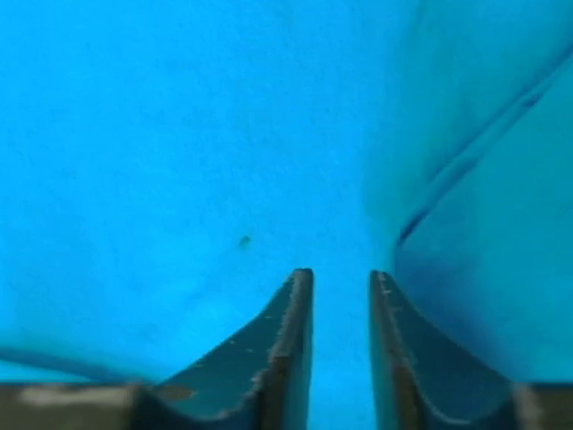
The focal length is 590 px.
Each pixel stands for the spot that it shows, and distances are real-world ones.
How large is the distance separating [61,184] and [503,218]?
212 mm

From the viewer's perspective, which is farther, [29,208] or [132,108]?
[29,208]

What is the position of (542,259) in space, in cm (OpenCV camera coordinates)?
(7.3, 1.3, 16.0)

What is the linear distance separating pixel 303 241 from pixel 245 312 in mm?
44

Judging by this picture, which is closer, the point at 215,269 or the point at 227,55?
the point at 227,55

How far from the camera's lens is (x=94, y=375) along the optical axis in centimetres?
30.4

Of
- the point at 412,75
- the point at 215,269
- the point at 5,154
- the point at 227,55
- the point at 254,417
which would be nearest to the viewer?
the point at 254,417

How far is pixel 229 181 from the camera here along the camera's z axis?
22.7cm

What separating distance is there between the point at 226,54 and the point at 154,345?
0.448ft

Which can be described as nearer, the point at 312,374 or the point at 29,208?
the point at 312,374

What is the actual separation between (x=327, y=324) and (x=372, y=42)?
99 mm

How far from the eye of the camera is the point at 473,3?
0.517ft

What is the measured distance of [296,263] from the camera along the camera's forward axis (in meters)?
0.215

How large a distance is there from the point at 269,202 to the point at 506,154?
9.0cm

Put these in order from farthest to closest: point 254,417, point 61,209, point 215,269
1. point 61,209
2. point 215,269
3. point 254,417

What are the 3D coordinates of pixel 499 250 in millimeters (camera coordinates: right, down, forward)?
(62, 10, 166)

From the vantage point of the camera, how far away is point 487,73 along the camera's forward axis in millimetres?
160

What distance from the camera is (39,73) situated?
0.932 feet

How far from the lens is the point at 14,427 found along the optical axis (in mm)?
35

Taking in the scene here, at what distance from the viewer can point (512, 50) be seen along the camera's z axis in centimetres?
15.4

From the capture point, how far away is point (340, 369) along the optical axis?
21.1 centimetres

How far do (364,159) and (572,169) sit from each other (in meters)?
0.065

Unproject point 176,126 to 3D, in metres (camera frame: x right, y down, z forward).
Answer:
(-0.043, -0.035, 0.238)
